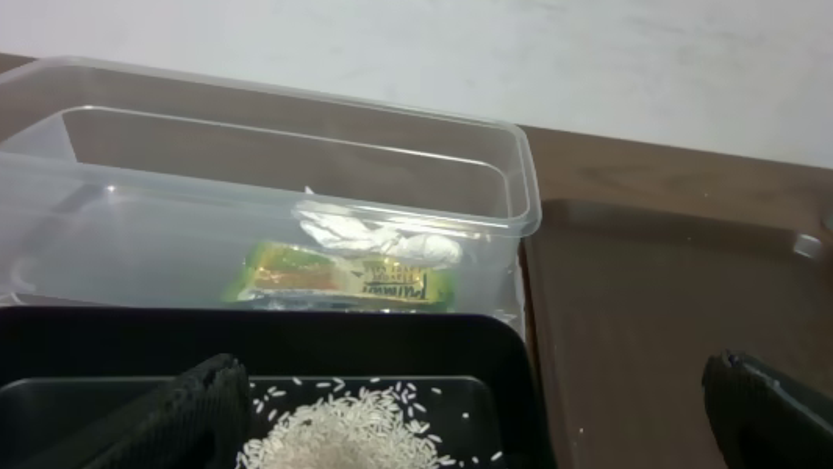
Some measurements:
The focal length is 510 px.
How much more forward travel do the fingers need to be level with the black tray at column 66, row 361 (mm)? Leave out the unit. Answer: 120
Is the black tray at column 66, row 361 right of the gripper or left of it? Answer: left
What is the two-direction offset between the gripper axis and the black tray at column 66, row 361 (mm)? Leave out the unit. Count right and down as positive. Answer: -205, 112
